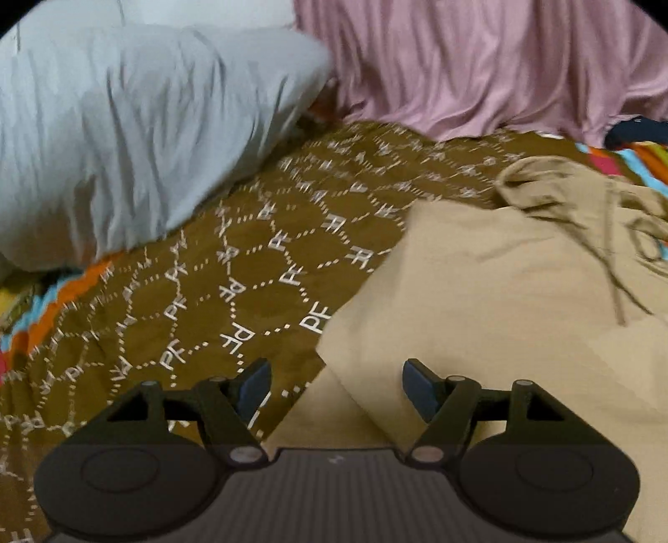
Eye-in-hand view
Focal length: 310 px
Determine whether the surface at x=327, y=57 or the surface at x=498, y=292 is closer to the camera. The surface at x=498, y=292.
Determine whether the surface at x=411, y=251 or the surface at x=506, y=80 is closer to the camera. The surface at x=411, y=251.
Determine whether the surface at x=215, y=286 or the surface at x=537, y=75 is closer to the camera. The surface at x=215, y=286.
